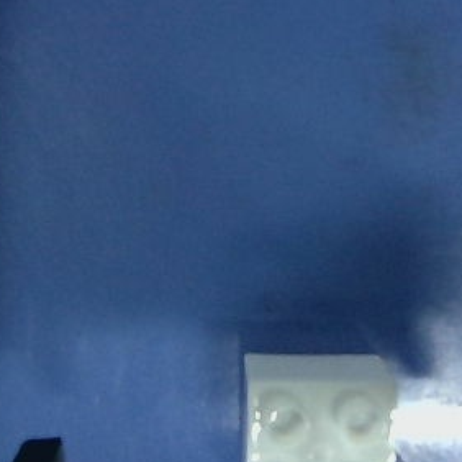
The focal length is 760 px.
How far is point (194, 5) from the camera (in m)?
0.171
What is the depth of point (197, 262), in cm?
17.6
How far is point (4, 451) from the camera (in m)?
0.177
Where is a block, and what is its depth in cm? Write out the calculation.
Location: (320, 449)
Edges: (244, 440), (389, 440)
Size in the image = 389 - 244 = 145 px
True size ≈ 3.1 cm
Depth = focal length · true size / size in the image = 760 · 3.1 / 145 = 16.2 cm
